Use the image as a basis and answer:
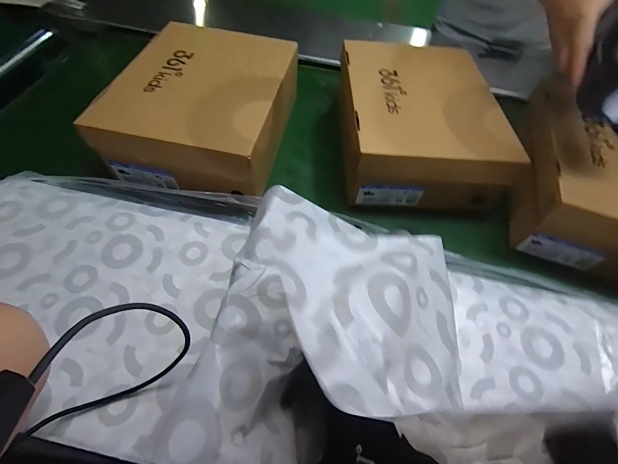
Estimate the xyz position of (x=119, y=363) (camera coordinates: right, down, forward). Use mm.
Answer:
(-195, 135, 317)

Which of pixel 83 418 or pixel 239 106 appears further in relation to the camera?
pixel 239 106

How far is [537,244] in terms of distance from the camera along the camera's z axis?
0.470 metres

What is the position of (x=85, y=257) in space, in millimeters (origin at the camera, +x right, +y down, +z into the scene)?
(-270, 30, 371)

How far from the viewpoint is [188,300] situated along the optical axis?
36.0 cm

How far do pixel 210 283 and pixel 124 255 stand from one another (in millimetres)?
113

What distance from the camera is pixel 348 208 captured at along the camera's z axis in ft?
1.708

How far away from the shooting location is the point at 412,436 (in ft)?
0.565

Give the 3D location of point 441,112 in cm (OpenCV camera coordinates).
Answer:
(20.7, -18.7, 48.4)

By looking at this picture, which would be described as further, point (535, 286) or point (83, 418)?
point (535, 286)

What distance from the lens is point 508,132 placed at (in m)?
0.466

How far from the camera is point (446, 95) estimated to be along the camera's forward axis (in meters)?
0.502

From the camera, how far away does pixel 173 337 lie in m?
0.338

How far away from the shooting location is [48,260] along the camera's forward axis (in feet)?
1.186

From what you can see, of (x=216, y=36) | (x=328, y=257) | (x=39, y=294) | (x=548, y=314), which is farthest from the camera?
(x=216, y=36)

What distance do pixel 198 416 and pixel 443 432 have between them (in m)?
0.157

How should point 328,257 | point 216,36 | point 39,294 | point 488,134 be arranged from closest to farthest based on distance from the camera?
point 328,257
point 39,294
point 488,134
point 216,36

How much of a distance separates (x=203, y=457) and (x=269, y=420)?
0.070m

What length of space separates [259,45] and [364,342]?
0.526m

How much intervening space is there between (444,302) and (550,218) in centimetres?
27.4

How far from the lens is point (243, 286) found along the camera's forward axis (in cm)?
28.3

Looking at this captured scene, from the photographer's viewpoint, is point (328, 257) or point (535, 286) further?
point (535, 286)

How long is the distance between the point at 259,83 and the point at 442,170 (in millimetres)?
313
